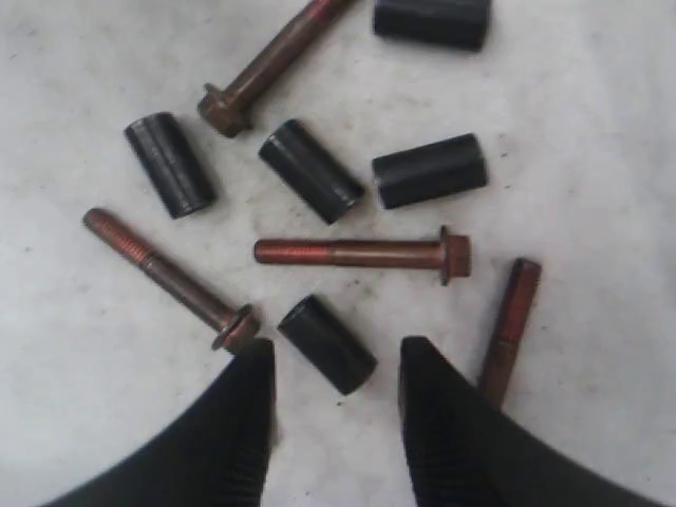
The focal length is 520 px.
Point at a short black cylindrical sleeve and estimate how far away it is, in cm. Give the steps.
Pixel: (325, 343)
Opposite edges: (293, 308), (364, 381)
Apparent size = √((364 - 293)² + (381 - 308)²) = 102 px
True size ≈ 3.5 cm
Depth = focal length × true size / apparent size = 520 × 3.5 / 102 = 17.8 cm
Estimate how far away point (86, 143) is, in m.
0.190
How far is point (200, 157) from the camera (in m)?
0.186
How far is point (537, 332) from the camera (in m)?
0.184
